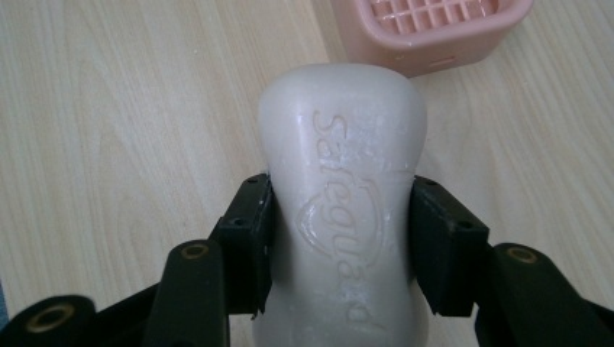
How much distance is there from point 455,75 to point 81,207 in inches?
8.42

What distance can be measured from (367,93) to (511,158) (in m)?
0.138

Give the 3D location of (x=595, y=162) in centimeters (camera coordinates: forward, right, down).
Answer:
(17.1, 15.8, -0.6)

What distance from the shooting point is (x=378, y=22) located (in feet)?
0.472

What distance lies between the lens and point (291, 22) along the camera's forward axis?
0.177 m

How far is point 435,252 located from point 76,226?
175 mm

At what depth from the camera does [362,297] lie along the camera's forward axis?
0.070 m

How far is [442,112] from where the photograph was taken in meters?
0.173

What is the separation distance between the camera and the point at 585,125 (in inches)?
6.79

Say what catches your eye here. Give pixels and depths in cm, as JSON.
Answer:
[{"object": "dish", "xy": [426, 32], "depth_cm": 14.3}]

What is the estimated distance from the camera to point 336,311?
0.227 ft

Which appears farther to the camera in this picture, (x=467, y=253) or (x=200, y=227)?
(x=200, y=227)

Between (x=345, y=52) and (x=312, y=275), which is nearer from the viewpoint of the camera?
(x=312, y=275)

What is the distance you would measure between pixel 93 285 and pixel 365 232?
0.156 m

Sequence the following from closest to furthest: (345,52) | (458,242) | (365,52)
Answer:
(458,242) < (365,52) < (345,52)

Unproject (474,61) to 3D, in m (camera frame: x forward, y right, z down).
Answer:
(0.173, 0.093, -0.062)

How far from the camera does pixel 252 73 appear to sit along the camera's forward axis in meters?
0.173

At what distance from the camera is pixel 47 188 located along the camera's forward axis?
0.540ft
